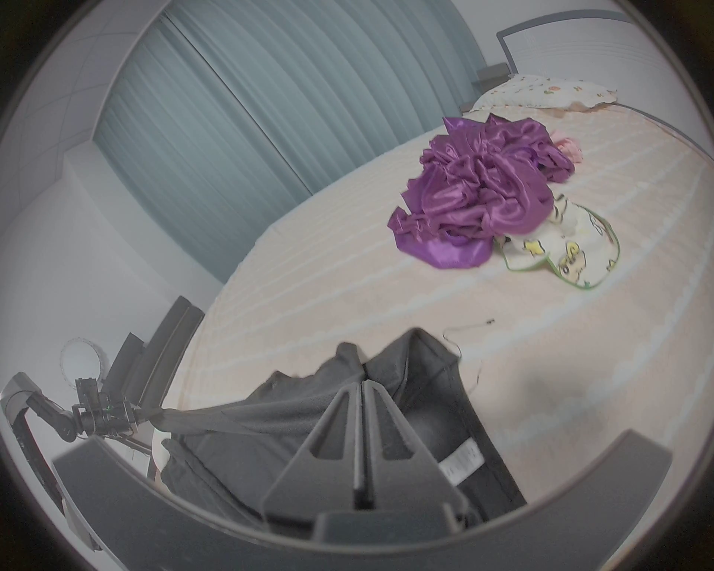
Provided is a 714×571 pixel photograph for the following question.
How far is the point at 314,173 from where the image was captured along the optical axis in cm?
135.1

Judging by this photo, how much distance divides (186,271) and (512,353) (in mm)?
2650

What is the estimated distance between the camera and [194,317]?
1.667 m

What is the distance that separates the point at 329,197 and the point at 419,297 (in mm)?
772

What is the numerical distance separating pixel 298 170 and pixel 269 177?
0.257 m

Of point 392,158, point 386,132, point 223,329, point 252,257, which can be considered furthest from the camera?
point 386,132

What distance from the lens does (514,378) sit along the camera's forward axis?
0.115m

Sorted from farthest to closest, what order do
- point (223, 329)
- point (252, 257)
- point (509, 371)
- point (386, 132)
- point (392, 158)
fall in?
point (386, 132)
point (252, 257)
point (392, 158)
point (223, 329)
point (509, 371)

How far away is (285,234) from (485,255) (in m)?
0.799

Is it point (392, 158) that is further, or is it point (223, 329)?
point (392, 158)

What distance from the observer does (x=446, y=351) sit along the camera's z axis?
0.153 m

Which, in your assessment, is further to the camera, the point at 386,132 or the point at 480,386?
the point at 386,132

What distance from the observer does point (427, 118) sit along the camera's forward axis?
1.068 metres

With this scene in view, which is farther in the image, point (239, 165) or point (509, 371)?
point (239, 165)

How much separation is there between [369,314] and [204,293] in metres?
2.458

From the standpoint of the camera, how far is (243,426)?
0.640 feet

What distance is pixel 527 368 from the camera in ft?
0.369

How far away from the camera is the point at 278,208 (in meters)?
1.540

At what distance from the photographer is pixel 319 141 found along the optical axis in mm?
1189

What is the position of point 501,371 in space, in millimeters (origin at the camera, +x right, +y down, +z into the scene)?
(115, 69, 124)

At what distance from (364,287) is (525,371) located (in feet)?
0.710

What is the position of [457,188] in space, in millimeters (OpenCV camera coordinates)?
(115, -110, 189)

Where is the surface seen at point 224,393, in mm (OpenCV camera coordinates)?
(-251, 203, 291)
